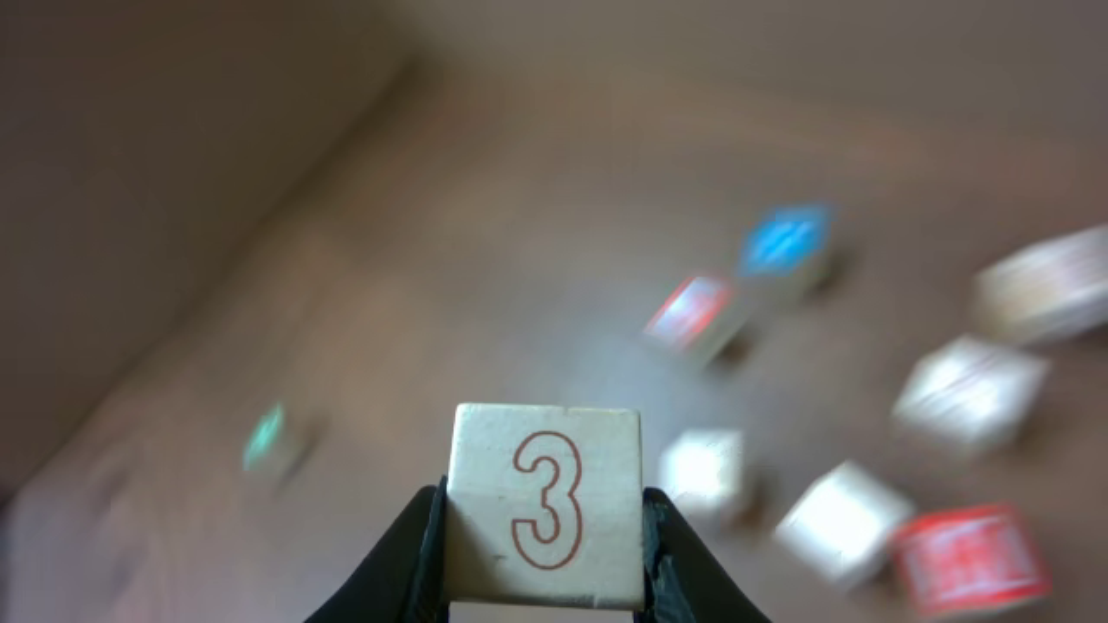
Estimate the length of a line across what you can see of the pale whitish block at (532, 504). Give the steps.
Real size ≈ 3.0 cm
Edge pixels: (448, 501), (642, 510)
Size in pixels = sqrt((642 - 448)^2 + (510 - 501)^2) = 194 px
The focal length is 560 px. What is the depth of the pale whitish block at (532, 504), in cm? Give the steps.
Depth = focal length * real size / size in pixels = 560 * 3.0 / 194 = 8.7 cm
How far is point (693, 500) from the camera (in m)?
0.259
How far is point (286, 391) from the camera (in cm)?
51.6
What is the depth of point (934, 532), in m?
0.207
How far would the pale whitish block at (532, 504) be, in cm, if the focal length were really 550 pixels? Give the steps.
Depth = focal length * real size / size in pixels = 550 * 3.0 / 194 = 8.5 cm
